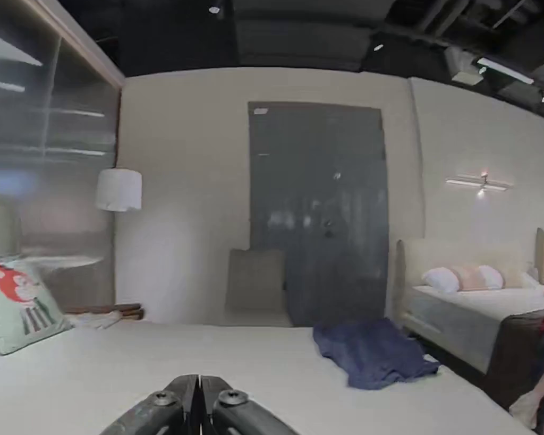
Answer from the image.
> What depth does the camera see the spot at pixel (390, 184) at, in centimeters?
approx. 306.8 centimeters
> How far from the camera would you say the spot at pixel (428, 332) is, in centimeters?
approx. 227.2 centimeters
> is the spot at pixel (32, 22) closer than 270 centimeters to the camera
yes
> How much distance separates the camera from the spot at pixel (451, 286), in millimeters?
approx. 2375 millimeters
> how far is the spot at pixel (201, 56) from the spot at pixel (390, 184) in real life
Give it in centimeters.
approx. 241.2 centimeters
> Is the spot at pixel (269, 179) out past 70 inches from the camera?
yes
